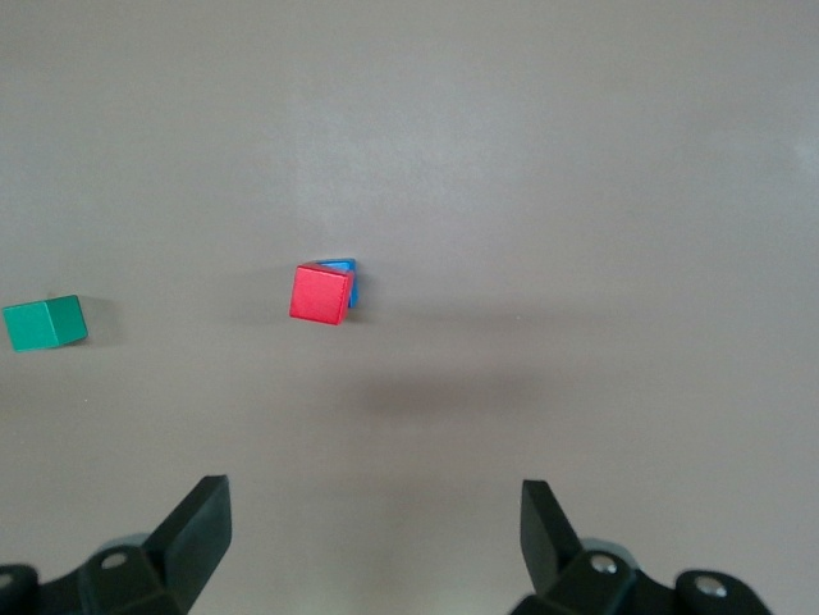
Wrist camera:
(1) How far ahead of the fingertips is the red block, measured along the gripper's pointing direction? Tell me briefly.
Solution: Approximately 30.2 cm.
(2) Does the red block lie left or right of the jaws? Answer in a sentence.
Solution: I'd say left.
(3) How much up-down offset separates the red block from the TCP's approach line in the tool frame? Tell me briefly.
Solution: 4.1 cm up in the tool frame.
